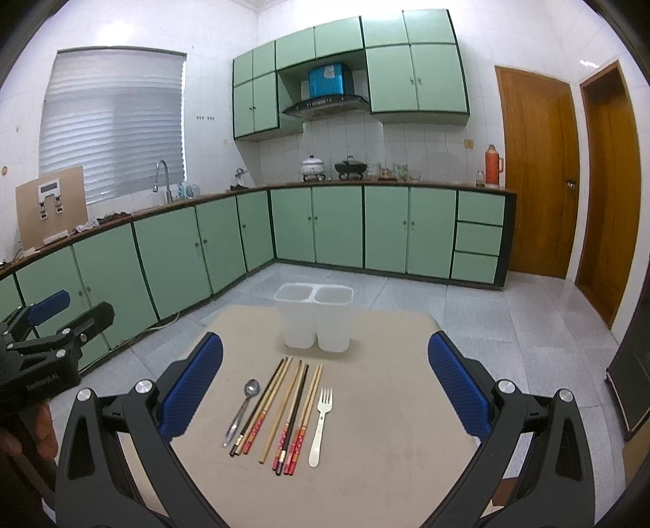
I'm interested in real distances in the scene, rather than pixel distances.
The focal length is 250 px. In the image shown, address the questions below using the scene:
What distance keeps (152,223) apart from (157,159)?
827mm

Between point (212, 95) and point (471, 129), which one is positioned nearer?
point (471, 129)

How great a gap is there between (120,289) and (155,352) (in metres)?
0.441

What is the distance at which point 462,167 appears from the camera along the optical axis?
1899 millimetres

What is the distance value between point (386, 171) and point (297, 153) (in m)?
1.164

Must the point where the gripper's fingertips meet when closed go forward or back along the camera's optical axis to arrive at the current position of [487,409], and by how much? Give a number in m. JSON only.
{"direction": "back", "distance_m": 0.065}

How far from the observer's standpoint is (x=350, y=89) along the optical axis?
1970 millimetres

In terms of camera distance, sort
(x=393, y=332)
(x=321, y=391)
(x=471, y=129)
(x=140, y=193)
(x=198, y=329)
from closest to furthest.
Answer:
(x=321, y=391) → (x=393, y=332) → (x=198, y=329) → (x=140, y=193) → (x=471, y=129)

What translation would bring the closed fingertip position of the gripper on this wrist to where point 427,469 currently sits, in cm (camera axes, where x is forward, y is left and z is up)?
(10.4, -13.6, -24.0)

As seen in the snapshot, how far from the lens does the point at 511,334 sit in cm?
115.7

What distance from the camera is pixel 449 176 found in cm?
198.7

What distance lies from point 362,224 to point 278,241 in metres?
0.899

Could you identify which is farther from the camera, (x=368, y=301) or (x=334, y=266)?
(x=334, y=266)

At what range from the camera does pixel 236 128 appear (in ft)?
7.559

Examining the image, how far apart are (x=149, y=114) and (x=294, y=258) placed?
6.555ft

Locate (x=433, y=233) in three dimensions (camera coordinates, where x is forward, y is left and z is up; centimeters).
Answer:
(174.5, -80.3, 24.2)

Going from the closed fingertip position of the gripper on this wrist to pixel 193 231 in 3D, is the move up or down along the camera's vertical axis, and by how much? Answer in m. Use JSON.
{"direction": "up", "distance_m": 0.276}

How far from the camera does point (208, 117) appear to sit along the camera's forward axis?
200.9 cm

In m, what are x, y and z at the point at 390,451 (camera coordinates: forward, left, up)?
(0.274, -0.091, -0.264)

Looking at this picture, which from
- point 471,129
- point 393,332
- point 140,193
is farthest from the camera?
point 471,129

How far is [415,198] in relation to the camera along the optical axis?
1715 millimetres

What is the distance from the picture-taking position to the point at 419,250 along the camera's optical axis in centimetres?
184.3

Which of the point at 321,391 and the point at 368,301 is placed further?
the point at 368,301

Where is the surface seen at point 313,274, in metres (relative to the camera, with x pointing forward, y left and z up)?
(2.210, 0.111, -0.075)

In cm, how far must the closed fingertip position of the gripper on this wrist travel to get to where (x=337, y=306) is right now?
32.5

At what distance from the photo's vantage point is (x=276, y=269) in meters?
2.353

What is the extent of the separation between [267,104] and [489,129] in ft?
6.955
